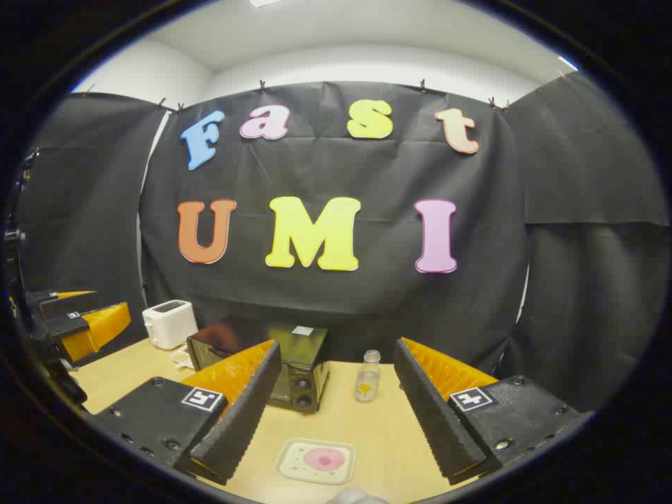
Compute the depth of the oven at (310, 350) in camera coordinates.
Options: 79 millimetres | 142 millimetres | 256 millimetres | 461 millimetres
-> 461 millimetres
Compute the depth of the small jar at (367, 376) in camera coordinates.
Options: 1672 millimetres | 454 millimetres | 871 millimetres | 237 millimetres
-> 454 millimetres
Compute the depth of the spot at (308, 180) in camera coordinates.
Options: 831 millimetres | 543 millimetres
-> 831 millimetres
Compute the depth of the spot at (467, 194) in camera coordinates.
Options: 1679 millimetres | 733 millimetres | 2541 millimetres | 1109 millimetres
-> 733 millimetres
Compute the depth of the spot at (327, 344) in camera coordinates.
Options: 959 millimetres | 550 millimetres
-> 550 millimetres
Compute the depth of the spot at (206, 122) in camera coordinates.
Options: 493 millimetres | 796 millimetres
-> 796 millimetres
